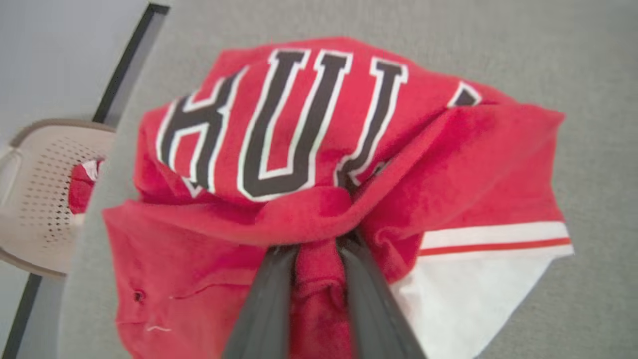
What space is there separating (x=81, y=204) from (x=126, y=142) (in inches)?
17.78

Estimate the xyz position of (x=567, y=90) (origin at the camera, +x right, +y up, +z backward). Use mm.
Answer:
(228, 76, -213)

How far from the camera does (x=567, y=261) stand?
169 millimetres

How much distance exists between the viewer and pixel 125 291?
15.1 centimetres

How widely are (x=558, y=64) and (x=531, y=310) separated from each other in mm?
224

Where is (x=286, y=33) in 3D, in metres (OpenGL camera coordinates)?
(-0.029, 0.129, -0.223)

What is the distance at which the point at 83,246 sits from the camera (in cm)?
17.7

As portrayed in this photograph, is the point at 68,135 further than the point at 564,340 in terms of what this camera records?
Yes

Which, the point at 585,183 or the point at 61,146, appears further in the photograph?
the point at 61,146

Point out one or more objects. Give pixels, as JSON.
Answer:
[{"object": "black strip", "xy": [127, 65]}, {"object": "pale perforated basket", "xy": [40, 199]}, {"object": "garment", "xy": [309, 149]}]

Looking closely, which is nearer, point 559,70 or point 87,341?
point 87,341

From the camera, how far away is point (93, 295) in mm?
170

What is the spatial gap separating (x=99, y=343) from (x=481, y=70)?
0.372 m

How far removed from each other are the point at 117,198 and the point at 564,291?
33.3 cm

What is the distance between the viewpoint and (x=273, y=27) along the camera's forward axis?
0.740ft

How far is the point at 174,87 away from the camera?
0.193 metres

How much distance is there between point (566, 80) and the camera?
217 mm

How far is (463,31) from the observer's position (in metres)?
0.230
